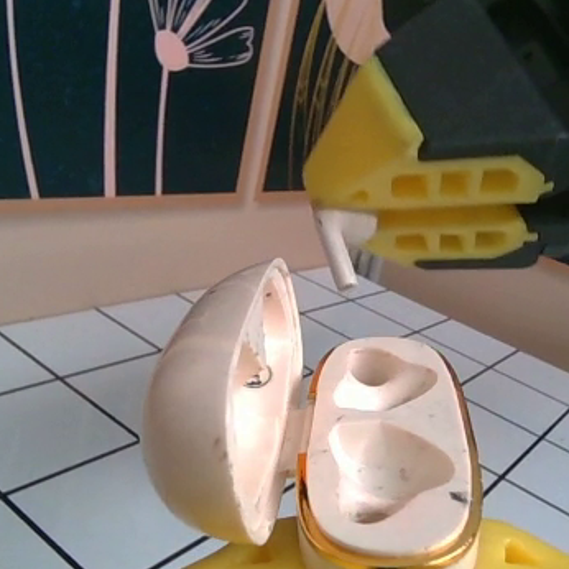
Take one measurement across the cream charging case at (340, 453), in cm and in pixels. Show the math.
Actual size ≈ 4.1 cm
Endpoints: (165, 352), (475, 531)
Apparent size = √((475 − 165)² + (531 − 352)²) = 358 px
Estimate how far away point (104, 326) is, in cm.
60.0
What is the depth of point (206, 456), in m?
0.07
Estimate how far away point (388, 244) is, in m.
0.20
